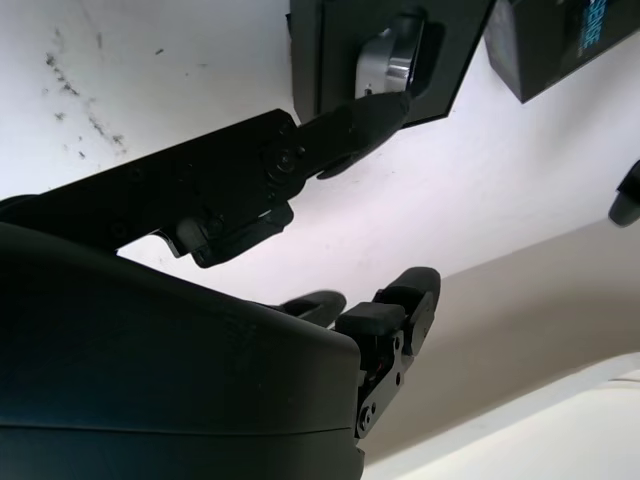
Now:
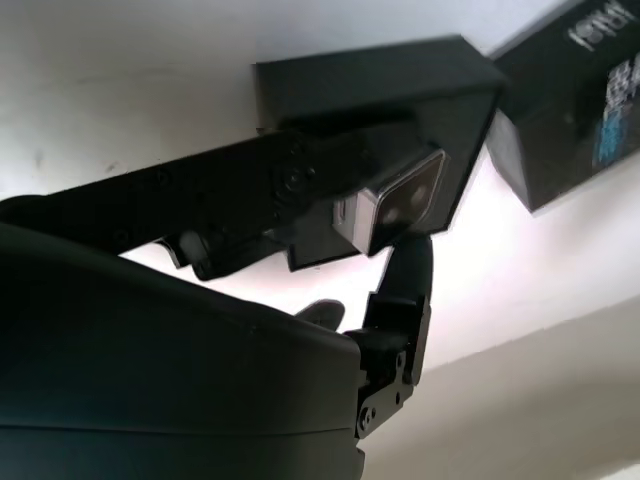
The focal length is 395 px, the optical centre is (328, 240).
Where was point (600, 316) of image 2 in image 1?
[583, 232]
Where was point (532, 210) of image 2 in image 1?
[523, 101]
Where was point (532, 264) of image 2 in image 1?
[522, 172]
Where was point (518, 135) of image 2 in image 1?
[514, 18]
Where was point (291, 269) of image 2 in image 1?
hidden
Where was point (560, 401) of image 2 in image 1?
[542, 308]
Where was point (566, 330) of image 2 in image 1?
[551, 246]
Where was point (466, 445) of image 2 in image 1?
[456, 348]
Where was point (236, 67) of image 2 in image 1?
out of view
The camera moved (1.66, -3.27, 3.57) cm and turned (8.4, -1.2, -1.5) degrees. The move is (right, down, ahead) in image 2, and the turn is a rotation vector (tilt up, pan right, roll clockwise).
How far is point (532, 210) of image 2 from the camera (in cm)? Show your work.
In image 1: (523, 101)
Lens distortion: small
Corrected for the turn = (523, 101) rotated by (-8.4, 1.2, 1.5) degrees = (528, 167)
Shift in y = 167 − 210 = -43 px
Pixels from centre = 167 − 240 = -73 px
Depth = (focal length × move down − pixels from centre × move ahead) ÷ shift = (395 × (-3.27) − (-73) × 3.57) ÷ (-43) = (-1291.65 − (-260.61)) ÷ (-43) = -1031.04 ÷ (-43) = 24.0 cm
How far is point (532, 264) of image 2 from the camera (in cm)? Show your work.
In image 1: (522, 172)
Lens distortion: small
Corrected for the turn = (522, 172) rotated by (-8.4, 1.2, 1.5) degrees = (531, 235)
Shift in y = 235 − 264 = -29 px
Pixels from centre = 235 − 240 = -5 px
Depth = (focal length × move down − pixels from centre × move ahead) ÷ shift = (395 × (-3.27) − (-5) × 3.57) ÷ (-29) = (-1291.65 − (-17.85)) ÷ (-29) = -1273.8 ÷ (-29) = 43.9 cm
